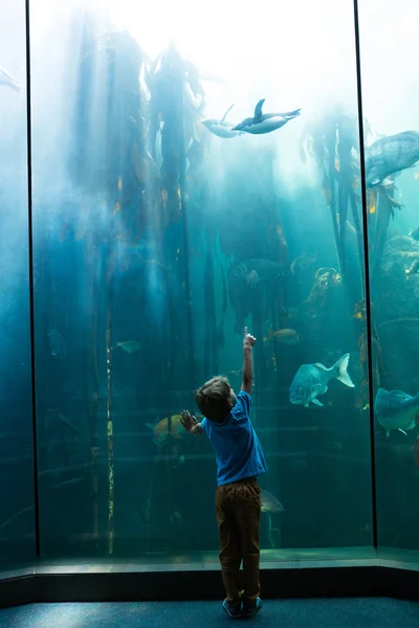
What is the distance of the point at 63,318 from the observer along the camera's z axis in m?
4.02

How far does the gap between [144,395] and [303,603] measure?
214 centimetres

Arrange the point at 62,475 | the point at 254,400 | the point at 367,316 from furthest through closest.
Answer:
the point at 254,400 → the point at 62,475 → the point at 367,316

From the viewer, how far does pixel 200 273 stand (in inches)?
180

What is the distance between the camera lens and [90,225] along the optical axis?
4043 millimetres

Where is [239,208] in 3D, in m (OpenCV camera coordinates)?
(0.26, -0.91, 4.43)

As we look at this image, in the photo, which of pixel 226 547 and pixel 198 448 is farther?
pixel 198 448

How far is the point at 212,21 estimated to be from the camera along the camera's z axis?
414 cm

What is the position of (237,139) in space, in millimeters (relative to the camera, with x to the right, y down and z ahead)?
(251, -1575, 4645)

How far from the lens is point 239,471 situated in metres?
2.56

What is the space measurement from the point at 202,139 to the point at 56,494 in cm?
314

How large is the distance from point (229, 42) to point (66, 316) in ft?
8.51

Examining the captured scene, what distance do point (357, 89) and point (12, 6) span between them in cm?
249

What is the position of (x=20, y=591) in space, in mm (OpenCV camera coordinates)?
(-1098, 1614, 2986)

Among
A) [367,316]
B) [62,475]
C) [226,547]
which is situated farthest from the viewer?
[62,475]

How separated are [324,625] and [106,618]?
1.14 metres

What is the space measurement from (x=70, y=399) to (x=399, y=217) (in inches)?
124

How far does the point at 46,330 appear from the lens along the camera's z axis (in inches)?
158

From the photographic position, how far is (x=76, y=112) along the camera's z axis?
159 inches

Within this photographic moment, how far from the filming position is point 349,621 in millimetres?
2570

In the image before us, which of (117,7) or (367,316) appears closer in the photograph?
(367,316)

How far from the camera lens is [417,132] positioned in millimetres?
3588

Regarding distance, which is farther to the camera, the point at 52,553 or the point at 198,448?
the point at 198,448
